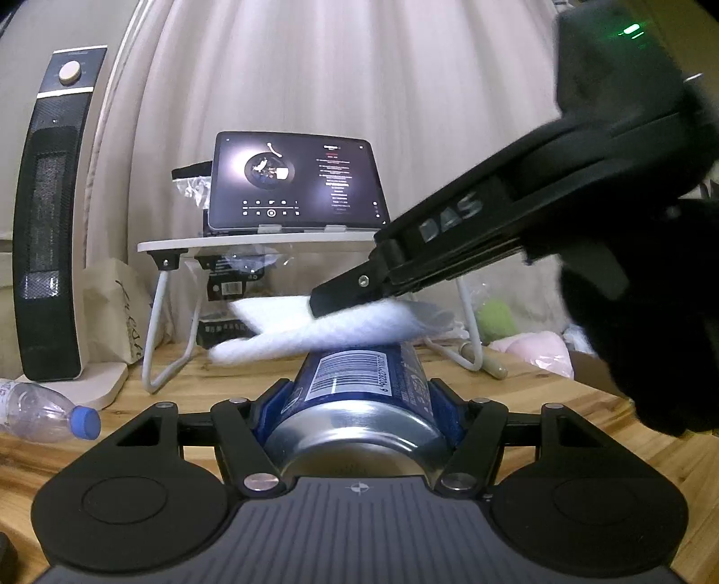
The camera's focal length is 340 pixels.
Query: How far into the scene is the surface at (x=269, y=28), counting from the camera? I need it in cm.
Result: 63.4
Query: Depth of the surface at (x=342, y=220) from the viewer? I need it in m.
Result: 0.428
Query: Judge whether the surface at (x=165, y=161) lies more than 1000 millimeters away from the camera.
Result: no
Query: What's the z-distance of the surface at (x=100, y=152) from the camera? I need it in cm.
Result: 55.5
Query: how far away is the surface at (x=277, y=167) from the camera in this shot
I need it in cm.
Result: 42.3
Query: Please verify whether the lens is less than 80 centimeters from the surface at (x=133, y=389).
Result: yes
